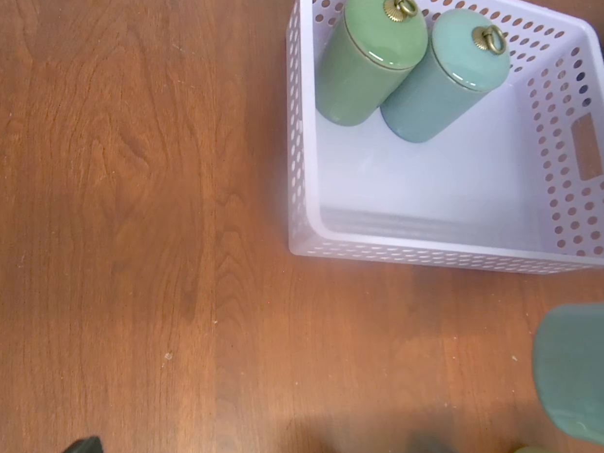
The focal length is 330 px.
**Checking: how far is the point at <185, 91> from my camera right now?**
31.2 cm

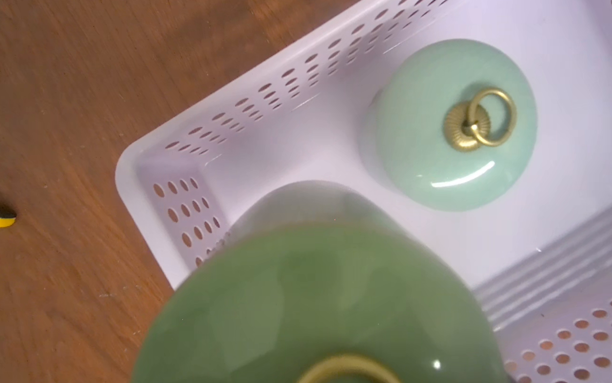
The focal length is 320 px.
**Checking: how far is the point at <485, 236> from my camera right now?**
24.4 cm

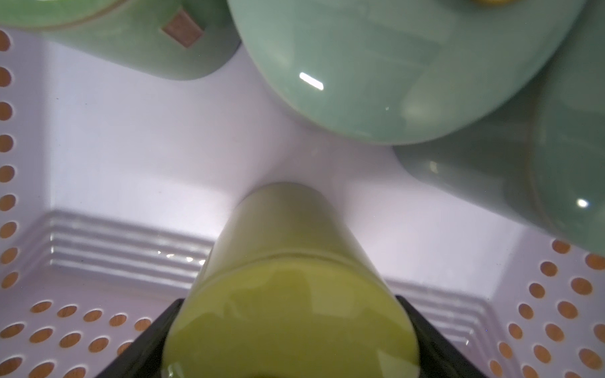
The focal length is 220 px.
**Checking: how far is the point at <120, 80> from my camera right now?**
11.6 cm

